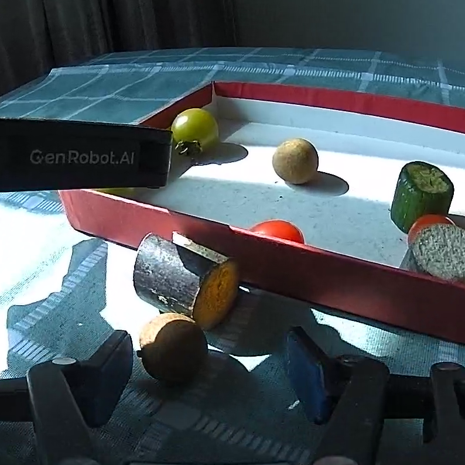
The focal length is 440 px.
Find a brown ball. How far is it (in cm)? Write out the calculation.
Position in the image: (174, 347)
Edge pixels: (156, 379), (187, 316)
Size in the image = √((187 − 156)² + (379 − 316)²) = 70 px
Physical size ≈ 2.6 cm
Distance from the camera = focal length × physical size / size in the image = 440 × 2.6 / 70 = 16.3 cm
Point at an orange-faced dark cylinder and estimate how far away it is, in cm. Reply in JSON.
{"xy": [186, 279], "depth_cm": 16.8}
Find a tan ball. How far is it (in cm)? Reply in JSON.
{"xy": [295, 161], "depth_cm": 25.7}
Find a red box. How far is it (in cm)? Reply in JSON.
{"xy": [388, 102], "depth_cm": 30.0}
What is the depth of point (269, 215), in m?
0.247
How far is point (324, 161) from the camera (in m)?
0.292
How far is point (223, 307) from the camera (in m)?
0.179
